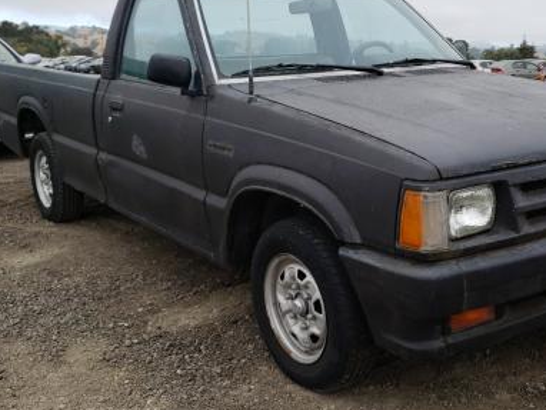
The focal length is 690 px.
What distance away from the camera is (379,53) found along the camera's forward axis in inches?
154

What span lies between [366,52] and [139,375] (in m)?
2.12

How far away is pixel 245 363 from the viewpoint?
10.9 ft

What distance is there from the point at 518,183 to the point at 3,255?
383 cm

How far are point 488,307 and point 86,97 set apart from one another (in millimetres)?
3190

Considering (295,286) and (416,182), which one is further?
(295,286)

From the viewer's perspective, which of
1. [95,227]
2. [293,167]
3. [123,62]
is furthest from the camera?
[95,227]

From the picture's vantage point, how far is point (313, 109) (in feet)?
9.42

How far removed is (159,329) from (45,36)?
7654 cm

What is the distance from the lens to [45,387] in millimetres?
3204

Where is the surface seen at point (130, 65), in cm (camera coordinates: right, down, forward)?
(-86, -85, 426)

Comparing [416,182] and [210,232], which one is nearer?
[416,182]

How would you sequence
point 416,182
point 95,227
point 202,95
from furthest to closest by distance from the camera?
1. point 95,227
2. point 202,95
3. point 416,182

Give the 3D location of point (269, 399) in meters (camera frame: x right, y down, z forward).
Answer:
(-0.01, 0.84, 3.00)

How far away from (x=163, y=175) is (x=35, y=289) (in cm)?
122

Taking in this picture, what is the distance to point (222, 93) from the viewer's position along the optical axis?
129 inches

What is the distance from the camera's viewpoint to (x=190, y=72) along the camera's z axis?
11.0 feet

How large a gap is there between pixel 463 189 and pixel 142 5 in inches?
103

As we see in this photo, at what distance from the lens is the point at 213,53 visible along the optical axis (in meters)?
3.48

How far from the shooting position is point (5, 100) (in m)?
6.28

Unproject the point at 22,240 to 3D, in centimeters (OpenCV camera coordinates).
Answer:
(-187, 26, 536)

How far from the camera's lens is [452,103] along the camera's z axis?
2.99m

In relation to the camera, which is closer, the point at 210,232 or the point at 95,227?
the point at 210,232
